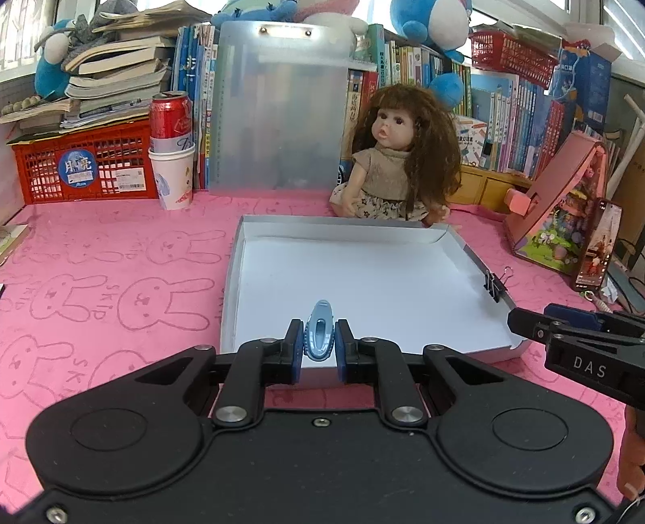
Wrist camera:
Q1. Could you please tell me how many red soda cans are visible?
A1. There is one red soda can.

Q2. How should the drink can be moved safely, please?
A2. Keep it upright and support the cup beneath it.

Q3. Let me know the depth of the pink mat @ 100,290. No need to be exact.
A3. 271 millimeters.

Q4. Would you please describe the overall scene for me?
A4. A black gripper reaches over a table covered with a pink cloth patterned with rabbits, holding a small blue object above a shallow white box. Behind the box are a long-haired doll, a translucent plastic case, a can with a paper cup, and red baskets. Books, stacked papers and plush toys line the back near the windows.

